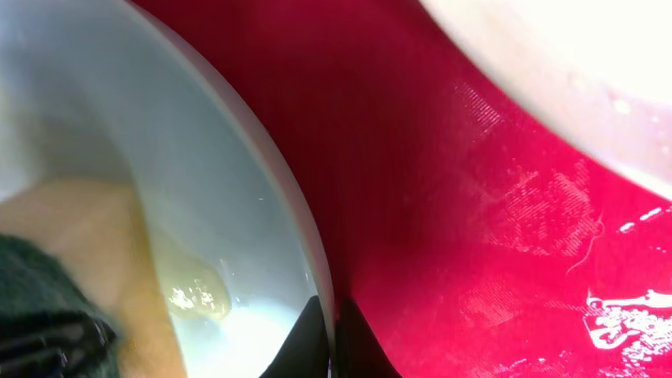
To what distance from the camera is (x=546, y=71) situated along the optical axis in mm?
63

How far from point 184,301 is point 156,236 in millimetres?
26

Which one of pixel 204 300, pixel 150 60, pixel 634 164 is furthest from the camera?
pixel 204 300

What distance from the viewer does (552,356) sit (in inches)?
3.33

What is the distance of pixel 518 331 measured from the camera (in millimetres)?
85

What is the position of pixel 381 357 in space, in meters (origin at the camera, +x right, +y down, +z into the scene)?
(0.008, 0.030, 0.062)

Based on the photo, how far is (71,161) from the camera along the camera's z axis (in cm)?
11.5

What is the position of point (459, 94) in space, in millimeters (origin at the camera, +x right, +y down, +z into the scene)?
(25, -19, 70)

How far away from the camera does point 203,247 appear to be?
10.8 cm

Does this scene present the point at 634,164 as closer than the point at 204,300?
Yes

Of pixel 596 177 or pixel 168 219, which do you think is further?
pixel 168 219

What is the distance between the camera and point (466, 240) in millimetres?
81

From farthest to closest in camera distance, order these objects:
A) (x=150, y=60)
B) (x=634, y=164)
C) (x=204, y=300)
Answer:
(x=204, y=300) → (x=150, y=60) → (x=634, y=164)

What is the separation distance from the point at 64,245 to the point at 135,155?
3.1cm

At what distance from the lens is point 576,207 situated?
71 mm

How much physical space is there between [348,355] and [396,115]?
4.9 cm

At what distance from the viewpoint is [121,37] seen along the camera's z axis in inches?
3.50

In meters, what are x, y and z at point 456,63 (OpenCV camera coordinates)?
(0.024, -0.025, 0.068)

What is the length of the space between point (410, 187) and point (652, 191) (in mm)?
45

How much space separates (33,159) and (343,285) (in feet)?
0.389

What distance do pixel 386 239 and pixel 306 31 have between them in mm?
53

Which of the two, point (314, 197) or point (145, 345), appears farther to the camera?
point (145, 345)

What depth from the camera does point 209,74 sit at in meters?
0.086
